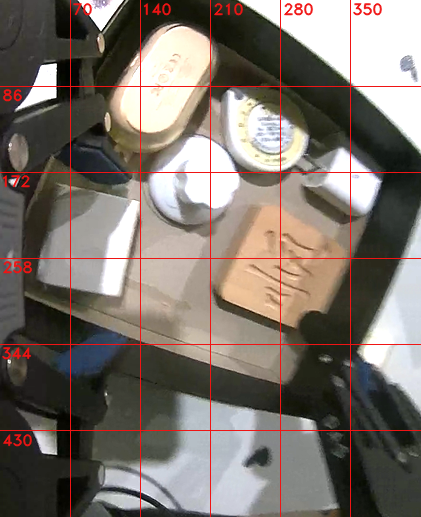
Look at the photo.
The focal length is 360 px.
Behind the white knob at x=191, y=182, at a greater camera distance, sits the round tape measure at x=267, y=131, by 2.7 cm.
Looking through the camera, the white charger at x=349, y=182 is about 22.1 cm away.
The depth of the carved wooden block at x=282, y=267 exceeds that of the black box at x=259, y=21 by 7.7 cm.
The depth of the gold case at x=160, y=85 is 15.9 cm.
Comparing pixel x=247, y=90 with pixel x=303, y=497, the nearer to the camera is pixel x=247, y=90.
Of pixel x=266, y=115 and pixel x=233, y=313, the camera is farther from pixel x=233, y=313.
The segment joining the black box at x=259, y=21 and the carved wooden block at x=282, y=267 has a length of 14.3 cm.
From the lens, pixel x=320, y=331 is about 21.5 cm away.
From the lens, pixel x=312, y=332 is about 21.7 cm away.
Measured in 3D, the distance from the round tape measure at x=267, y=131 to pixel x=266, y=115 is 1.0 cm.
